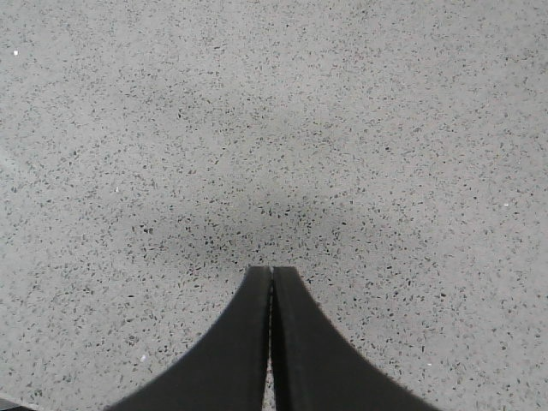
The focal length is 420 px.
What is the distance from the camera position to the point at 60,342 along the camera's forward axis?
0.264m

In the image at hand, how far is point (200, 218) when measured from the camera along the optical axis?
0.961 ft

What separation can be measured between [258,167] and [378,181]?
0.088 m

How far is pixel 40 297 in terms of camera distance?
27.3cm

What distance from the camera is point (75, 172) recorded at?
1.001 feet

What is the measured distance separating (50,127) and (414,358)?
30.1 centimetres

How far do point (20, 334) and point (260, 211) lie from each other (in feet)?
0.557

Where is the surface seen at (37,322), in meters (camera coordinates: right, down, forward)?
(-0.147, 0.080, 0.268)

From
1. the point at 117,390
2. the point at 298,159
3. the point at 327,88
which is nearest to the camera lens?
the point at 117,390

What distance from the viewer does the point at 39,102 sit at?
0.327 metres

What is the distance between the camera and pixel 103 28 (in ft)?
1.163

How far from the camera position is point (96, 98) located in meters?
0.329

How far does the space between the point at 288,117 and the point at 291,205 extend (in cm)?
7.2

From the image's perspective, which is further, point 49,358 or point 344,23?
point 344,23

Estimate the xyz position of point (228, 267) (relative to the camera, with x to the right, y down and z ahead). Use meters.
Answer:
(-0.029, 0.048, 0.280)

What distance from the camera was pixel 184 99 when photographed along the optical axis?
32.9cm

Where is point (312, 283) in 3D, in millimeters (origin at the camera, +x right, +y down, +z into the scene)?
(27, 58, 276)

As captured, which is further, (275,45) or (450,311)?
(275,45)

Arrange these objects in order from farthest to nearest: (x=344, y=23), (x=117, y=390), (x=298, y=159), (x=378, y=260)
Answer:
(x=344, y=23), (x=298, y=159), (x=378, y=260), (x=117, y=390)

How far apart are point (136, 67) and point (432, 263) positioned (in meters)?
0.268

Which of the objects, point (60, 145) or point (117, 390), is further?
point (60, 145)

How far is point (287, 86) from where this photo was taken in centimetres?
33.5

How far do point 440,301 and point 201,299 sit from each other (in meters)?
0.154
